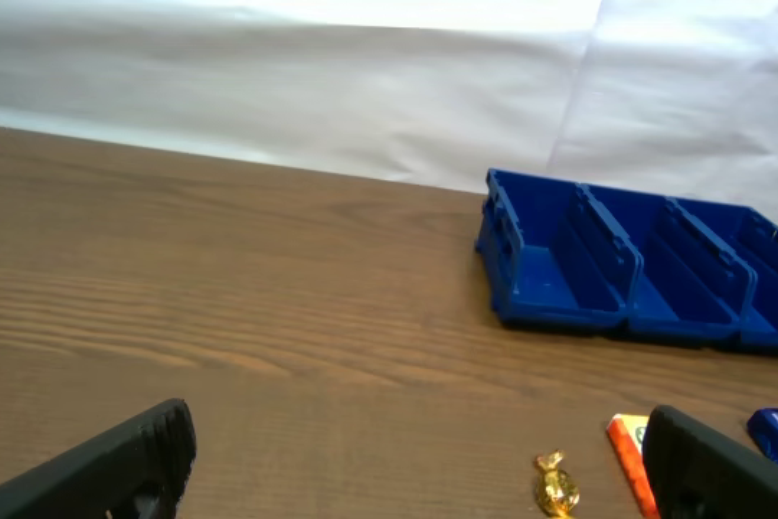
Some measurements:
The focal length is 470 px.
> What is the remaining forward travel for the fingers to reach the gold candy? Answer in centimetres.
11.2 cm
> Tell me the sideways offset of the gold candy relative to the end effector. Answer in centimetres.
Right by 7.6 cm
> Relative to the claw's center line in the wrist camera, how far up or down is the gold candy? Answer in centimetres.
Down by 15.8 cm
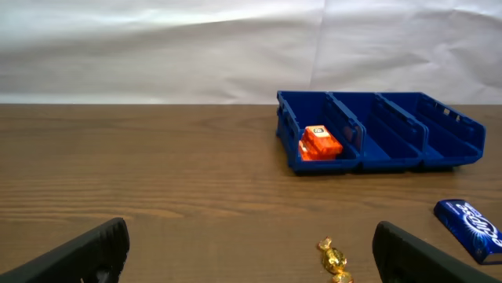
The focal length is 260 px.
> What is the remaining forward travel for the fingers to reach the blue tray at 396,130? Answer in centimetres.
33.7 cm
> Tell me the sideways offset of the blue tray at 396,130 relative to the end effector. Answer in centimetres.
Right by 23.4 cm
> Relative to the claw's center line in the wrist camera, how far up or down is the gold candy at 333,258? Answer in centimetres.
Down by 15.0 cm
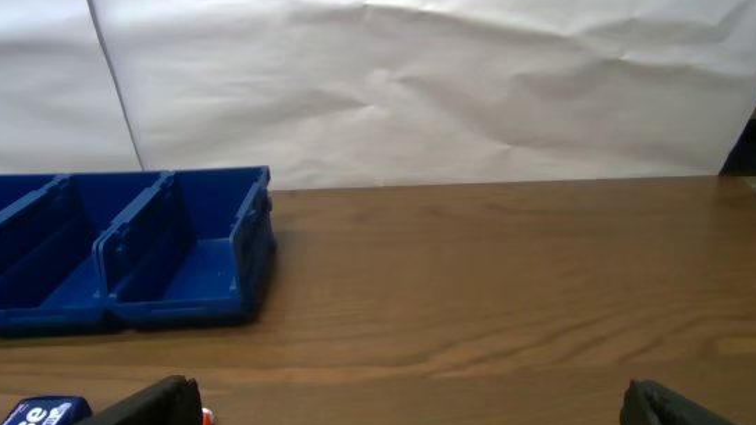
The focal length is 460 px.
> What is the remaining forward travel for the fingers to reach the blue packet? Answer in centimetres.
10.5 cm
> Tell me the sideways offset of the blue packet relative to the end effector. Answer in centimetres.
Left by 21.8 cm
> Relative to the claw's center line in the wrist camera, how far up or down is the blue packet? Answer in centimetres.
Down by 13.9 cm
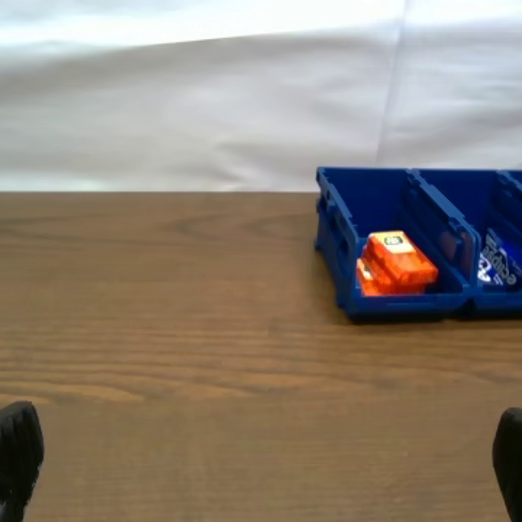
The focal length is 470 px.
> What is the remaining forward travel for the fingers to reach the blue packet? Answer in centimetres.
32.1 cm
> Tell me the sideways offset of the blue packet relative to the end effector. Answer in centimetres.
Right by 20.3 cm
